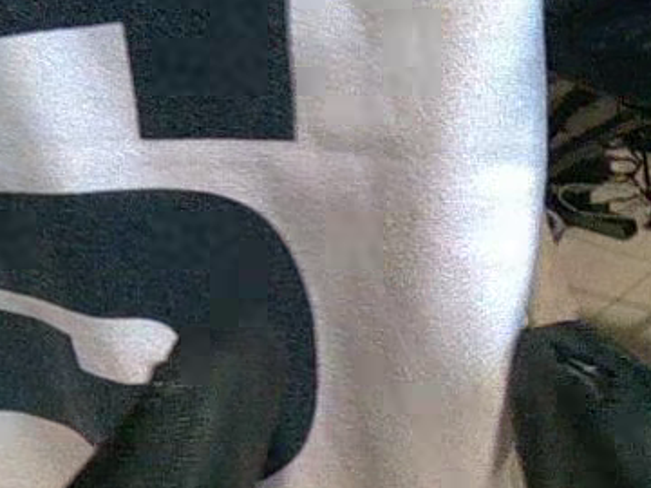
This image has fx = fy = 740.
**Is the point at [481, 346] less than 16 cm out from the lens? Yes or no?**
Yes

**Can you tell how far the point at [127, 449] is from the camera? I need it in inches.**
2.7 in

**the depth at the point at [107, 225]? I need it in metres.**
0.127 m

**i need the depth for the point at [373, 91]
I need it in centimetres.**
10.0 cm

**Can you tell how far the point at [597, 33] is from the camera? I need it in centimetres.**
9.2 cm

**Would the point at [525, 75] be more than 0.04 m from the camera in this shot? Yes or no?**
Yes

